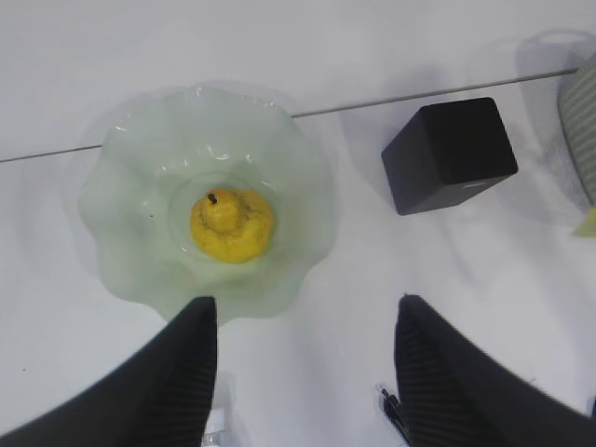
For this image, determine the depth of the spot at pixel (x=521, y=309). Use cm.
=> 47.2
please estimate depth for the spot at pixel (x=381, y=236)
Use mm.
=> 471
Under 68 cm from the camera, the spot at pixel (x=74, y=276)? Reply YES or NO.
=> YES
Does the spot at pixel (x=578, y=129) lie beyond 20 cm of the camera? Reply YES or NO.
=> YES
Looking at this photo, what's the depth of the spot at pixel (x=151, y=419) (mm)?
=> 70
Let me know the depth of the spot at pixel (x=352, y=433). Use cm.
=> 41.5
